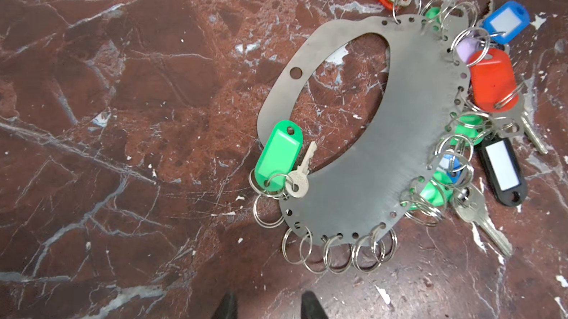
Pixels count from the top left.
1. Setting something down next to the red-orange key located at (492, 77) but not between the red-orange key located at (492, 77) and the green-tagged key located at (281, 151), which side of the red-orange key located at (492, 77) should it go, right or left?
Right
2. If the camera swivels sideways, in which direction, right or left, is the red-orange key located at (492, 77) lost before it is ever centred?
Left
